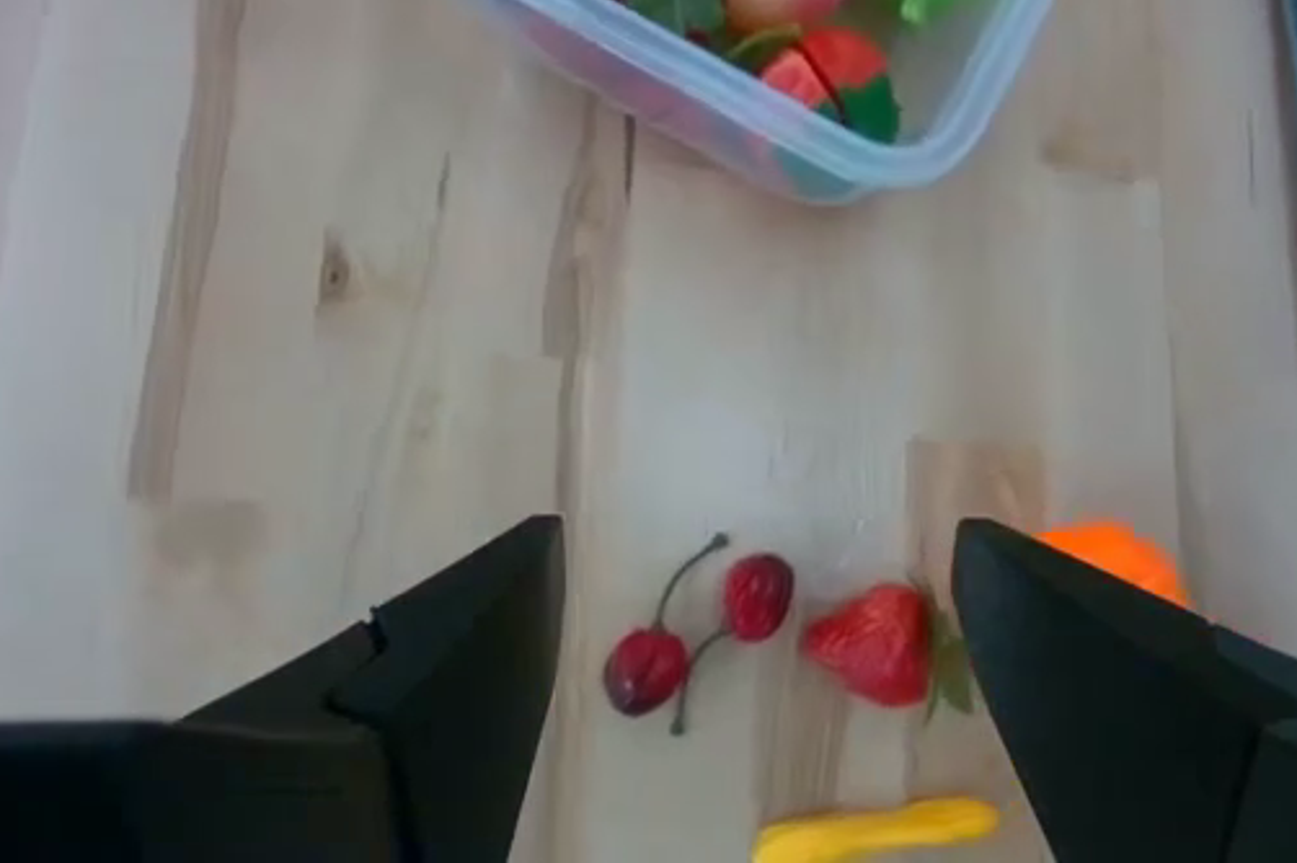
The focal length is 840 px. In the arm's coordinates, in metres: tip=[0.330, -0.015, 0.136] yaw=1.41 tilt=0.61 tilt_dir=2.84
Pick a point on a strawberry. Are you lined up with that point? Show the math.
Strawberry: at (877, 644)
Spot straight below the gripper: (677, 590)
Error right in the picture ≈ 0.050 m
Error up in the picture ≈ -0.014 m
Picture right, in the arm's axes = (cos(yaw), sin(yaw)) = (cos(1.41), sin(1.41)) = (0.160, 0.987)
Picture up, in the arm's axes = (-sin(yaw), cos(yaw)) = (-0.987, 0.160)
Move = error right · picture right + error up · picture up = 0.050 · (0.160, 0.987) + (-0.014) · (-0.987, 0.160) = (0.022, 0.047) m
Goal = tip + move = (0.330, -0.015) + (0.022, 0.047) = (0.352, 0.032) m
Length of the move = √(0.022² + 0.047²) = 0.052 m
Lined up (within 0.02 m)? 0.052 ≥ 0.02, so no
